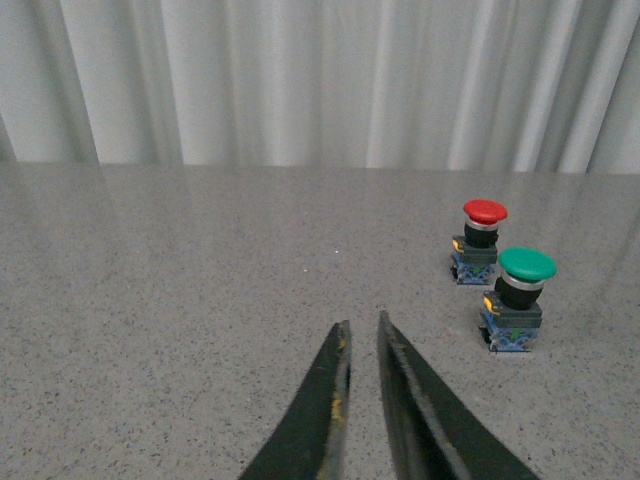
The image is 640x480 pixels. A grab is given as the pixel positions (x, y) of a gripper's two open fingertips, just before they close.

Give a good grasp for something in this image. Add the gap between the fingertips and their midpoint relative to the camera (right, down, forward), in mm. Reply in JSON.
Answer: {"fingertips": [[476, 282], [562, 307]], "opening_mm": 60, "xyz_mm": [147, 36, 296]}

